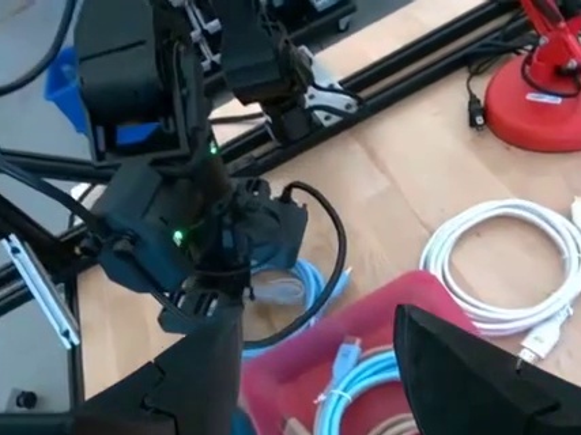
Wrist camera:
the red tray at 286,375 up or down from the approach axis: down
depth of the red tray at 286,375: 41.2 cm
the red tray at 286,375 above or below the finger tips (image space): below
